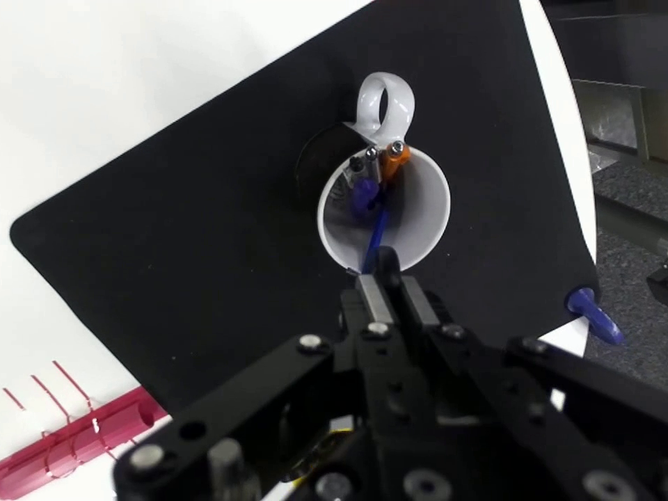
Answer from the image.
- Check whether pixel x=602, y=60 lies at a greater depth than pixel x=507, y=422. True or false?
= true
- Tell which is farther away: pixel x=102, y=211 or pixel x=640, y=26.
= pixel x=640, y=26
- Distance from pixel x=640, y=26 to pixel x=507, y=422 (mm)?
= 573
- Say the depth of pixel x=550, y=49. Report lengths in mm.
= 396
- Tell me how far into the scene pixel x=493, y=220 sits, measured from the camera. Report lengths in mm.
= 450
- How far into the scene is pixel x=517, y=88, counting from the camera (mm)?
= 403
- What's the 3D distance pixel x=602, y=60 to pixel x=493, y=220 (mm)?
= 295
